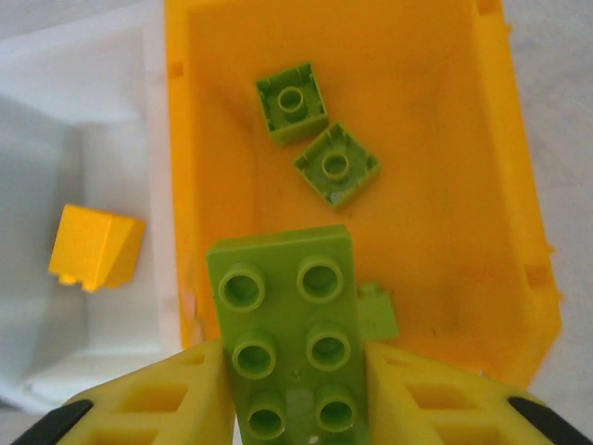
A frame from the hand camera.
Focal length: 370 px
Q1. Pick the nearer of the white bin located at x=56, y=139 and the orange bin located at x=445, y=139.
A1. The orange bin

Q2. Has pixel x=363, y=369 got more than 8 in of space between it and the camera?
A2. No

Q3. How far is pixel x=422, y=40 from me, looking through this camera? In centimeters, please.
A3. 15.4 cm

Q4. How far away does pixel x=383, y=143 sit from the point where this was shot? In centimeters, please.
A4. 19.4 cm

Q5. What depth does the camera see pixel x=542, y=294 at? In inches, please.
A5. 4.2 in

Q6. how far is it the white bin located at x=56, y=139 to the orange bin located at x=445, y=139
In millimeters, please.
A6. 224 mm

